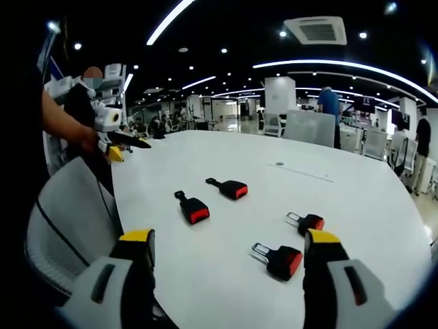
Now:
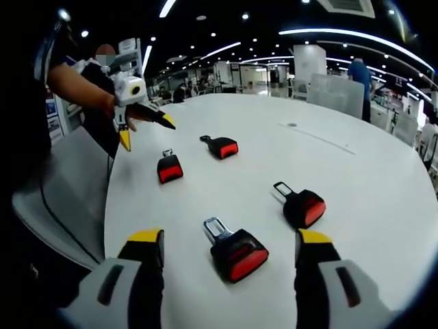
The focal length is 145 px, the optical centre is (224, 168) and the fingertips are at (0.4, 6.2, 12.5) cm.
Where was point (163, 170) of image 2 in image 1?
[192, 213]
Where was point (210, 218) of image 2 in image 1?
[255, 244]
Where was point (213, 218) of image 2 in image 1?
[257, 244]
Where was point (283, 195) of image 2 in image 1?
[295, 220]
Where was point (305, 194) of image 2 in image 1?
[310, 217]
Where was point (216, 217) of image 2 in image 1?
[259, 242]
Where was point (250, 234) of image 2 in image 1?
[289, 247]
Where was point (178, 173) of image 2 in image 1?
[206, 214]
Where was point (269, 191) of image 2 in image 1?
[283, 220]
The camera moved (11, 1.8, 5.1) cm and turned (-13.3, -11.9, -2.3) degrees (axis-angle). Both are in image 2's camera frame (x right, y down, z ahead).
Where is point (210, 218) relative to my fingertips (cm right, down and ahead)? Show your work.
Same point in image 1: (255, 244)
Lens distortion: significant, but it mostly cancels in the depth
Corrected for the turn = (255, 244) rotated by (13.3, 11.9, 2.3) degrees = (282, 210)
Parallax in x = 282 - 210 = 72 px
Pixels from centre = 282 - 224 = 58 px
Depth = (focal length × move right - pixels from centre × move ahead) / parallax = (145 × 11 - 58 × 5.1) / 72 = (1595 - 295.8) / 72 = 1299.2 / 72 = 18.0 cm
Right of the camera ≈ -1.8 cm
Down from the camera ≈ 6.7 cm
Offset = (right, down, depth) - fingertips = (-1.8, 6.7, 18.0) - (0.4, 6.2, 12.5) = (-2.2, 0.5, 5.5) cm
Would closing now pinch that exact spot? no
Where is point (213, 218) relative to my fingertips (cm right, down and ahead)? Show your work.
Same point in image 1: (257, 244)
Lens distortion: significant, but it mostly cancels in the depth
Corrected for the turn = (257, 244) rotated by (13.3, 11.9, 2.3) degrees = (284, 210)
Parallax in x = 284 - 213 = 71 px
Pixels from centre = 284 - 224 = 60 px
Depth = (focal length × move right - pixels from centre × move ahead) / parallax = (145 × 11 - 60 × 5.1) / 71 = (1595 - 306) / 71 = 1289 / 71 = 18.2 cm
Right of the camera ≈ -1.4 cm
Down from the camera ≈ 6.7 cm
Offset = (right, down, depth) - fingertips = (-1.4, 6.7, 18.2) - (0.4, 6.2, 12.5) = (-1.8, 0.5, 5.7) cm
Would closing now pinch that exact spot? no
